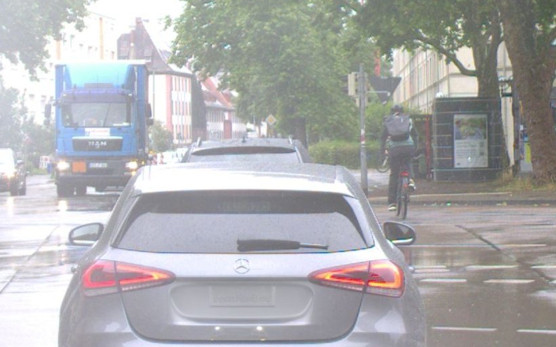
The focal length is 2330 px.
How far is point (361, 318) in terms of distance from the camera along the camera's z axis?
34.5 ft

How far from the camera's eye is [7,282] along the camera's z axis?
1049 cm

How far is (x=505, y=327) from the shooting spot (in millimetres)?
10490

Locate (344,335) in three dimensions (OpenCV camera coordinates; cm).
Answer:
(30, 73, 1052)

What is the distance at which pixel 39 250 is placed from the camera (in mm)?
10501

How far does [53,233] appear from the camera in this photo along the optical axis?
10460mm

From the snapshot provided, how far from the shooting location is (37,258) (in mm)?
10539

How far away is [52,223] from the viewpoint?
10.5 metres

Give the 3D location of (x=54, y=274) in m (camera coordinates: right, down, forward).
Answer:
(-1.01, 0.45, 10.48)

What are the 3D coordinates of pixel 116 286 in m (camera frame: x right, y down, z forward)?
(-0.74, 0.52, 10.65)

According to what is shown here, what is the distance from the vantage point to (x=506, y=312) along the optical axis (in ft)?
34.3

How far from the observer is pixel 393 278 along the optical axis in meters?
10.6
